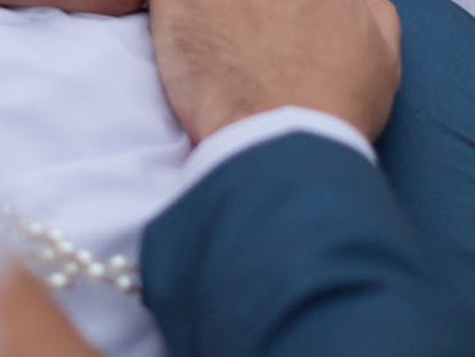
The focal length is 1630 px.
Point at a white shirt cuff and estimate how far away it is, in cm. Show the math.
Pixel: (271, 133)
Edges: (190, 156), (350, 125)
Apparent span = sqrt((350 - 190)^2 + (156 - 125)^2) = 163 px
Physical span: about 7.9 cm
Depth = focal length * physical span / apparent span = 1630 * 7.9 / 163 = 79.0 cm
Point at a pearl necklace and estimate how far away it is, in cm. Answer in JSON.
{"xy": [24, 231], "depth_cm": 78.0}
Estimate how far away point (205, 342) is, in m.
0.751
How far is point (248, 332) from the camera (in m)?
0.740
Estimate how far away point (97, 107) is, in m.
0.821
